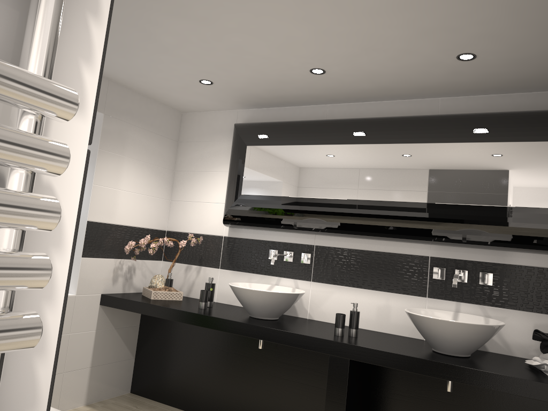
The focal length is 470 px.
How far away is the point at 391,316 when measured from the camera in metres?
3.30

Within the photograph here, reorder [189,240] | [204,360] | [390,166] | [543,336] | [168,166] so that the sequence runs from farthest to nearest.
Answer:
[168,166] → [189,240] → [204,360] → [390,166] → [543,336]

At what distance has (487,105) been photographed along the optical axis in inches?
126

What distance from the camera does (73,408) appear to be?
11.7 feet

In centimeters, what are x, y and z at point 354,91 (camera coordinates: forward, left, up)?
(343, -58, 71)

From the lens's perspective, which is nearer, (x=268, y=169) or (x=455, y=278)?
(x=455, y=278)

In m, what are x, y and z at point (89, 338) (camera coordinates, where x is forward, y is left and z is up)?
(3.66, 1.43, -1.15)

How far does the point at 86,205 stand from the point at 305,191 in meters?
1.68

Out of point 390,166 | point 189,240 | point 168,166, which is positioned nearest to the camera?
point 390,166

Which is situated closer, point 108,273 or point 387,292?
point 387,292

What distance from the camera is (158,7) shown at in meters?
2.48

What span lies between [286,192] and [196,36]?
131cm

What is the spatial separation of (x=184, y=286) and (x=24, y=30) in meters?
4.03

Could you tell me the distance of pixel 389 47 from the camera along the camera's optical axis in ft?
8.74

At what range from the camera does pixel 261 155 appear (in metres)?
3.71

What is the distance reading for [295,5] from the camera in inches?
91.2

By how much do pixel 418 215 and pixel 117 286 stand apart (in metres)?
2.45

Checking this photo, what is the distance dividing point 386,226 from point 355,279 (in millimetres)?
508

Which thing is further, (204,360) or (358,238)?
(204,360)

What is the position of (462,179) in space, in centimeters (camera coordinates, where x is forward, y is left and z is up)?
(297, -118, 6)

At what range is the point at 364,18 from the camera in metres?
2.38

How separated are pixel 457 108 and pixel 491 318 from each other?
1.41 metres

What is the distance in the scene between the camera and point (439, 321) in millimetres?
2601
